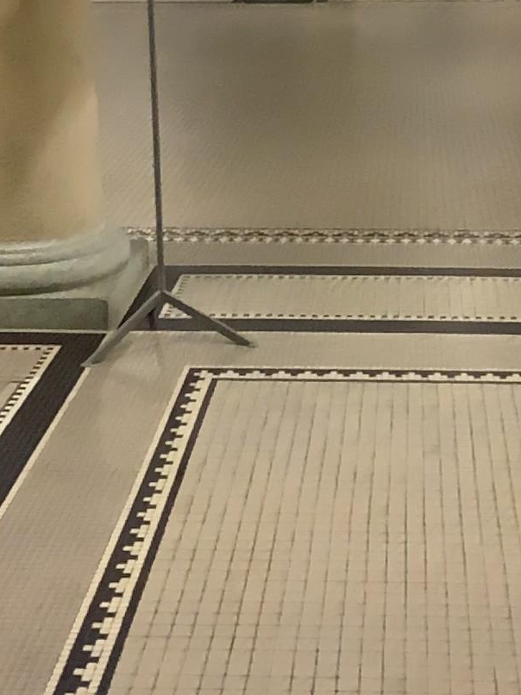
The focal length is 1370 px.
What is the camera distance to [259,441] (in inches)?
148

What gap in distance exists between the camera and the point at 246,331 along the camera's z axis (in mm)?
4451

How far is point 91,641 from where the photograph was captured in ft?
9.52

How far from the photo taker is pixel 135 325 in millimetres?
4519

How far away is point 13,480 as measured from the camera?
11.7 feet

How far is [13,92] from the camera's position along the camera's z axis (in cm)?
454

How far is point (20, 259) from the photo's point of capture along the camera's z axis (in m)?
4.73

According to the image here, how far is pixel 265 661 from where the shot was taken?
281 cm

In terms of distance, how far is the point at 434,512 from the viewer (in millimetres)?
3349
